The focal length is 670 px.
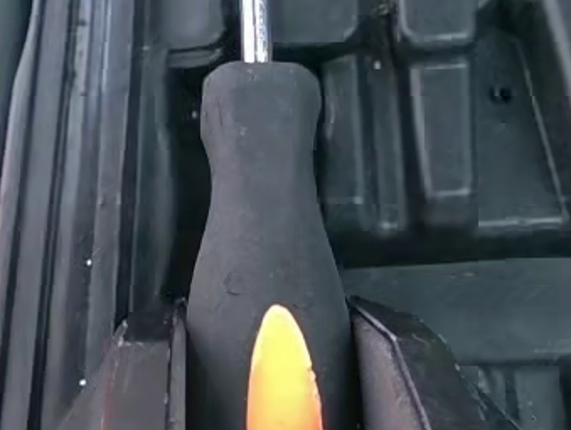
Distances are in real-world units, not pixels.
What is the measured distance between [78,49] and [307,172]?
0.156ft

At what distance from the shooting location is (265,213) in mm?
85

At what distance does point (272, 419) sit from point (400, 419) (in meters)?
0.014

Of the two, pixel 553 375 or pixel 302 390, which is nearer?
pixel 302 390

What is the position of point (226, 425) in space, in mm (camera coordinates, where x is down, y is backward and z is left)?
(24, -74, 7)

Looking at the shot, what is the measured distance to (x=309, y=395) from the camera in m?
0.075

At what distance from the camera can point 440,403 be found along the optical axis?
6.7cm

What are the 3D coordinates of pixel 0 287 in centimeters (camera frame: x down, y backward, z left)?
(1.1, -9.4, 4.2)

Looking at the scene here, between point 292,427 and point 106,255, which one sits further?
point 106,255

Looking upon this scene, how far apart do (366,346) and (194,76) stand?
0.058 m

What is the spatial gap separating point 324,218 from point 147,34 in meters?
0.044

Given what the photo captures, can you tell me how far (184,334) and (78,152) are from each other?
3.9 cm

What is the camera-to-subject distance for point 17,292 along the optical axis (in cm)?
9.3

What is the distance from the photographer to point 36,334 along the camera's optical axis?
0.090 meters

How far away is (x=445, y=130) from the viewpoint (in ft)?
0.354

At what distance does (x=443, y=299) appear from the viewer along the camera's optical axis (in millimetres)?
108

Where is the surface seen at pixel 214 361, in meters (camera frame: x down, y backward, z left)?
(0.017, -0.077, 0.008)

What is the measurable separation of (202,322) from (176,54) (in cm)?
5.5

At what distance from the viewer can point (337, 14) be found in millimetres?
116

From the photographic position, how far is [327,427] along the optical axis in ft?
0.245
